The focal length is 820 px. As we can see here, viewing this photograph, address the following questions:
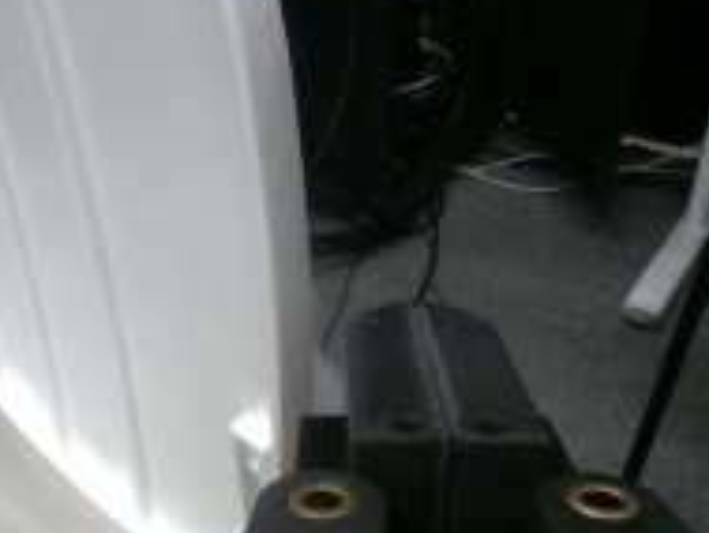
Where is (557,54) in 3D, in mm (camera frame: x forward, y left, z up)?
(1806, -433, 452)

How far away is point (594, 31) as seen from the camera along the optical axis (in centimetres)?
164.2

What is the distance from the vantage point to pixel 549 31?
1.80 metres

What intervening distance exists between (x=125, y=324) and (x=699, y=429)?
1.34 metres

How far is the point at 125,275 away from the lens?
112 mm

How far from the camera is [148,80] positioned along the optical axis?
0.08 metres

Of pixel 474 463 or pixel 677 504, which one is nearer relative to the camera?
pixel 474 463

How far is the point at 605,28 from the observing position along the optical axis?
160.4 centimetres

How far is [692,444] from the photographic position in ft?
4.20

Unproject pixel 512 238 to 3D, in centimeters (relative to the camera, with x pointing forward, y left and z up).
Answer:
(181.5, -34.5, 5.9)

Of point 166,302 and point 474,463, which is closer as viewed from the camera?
point 474,463

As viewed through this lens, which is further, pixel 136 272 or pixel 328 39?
pixel 328 39

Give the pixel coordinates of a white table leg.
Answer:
[692,227]

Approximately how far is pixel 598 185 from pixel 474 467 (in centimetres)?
182.7

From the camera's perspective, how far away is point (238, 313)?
3.42 inches

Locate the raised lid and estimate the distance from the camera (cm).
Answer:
(65,170), 11.1 cm

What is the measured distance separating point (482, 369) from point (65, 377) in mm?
110

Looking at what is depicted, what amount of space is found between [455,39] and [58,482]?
1830 mm

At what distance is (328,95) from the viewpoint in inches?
58.63
